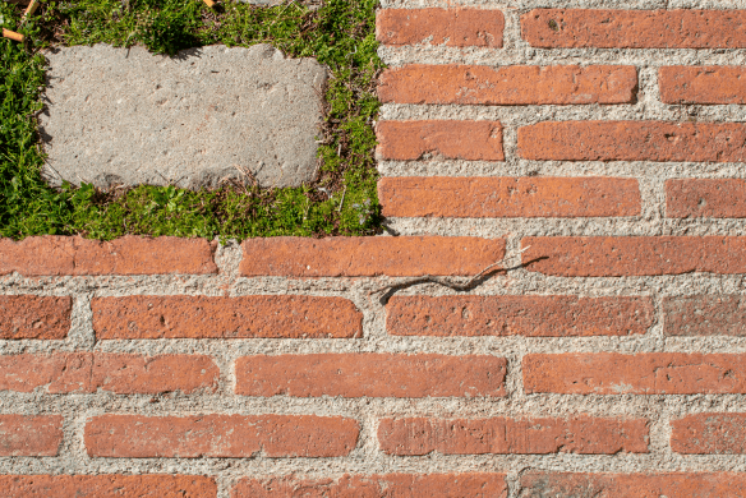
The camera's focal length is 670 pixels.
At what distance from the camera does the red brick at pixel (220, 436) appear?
661 mm or so.
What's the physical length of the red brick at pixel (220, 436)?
It measures roughly 268 mm.
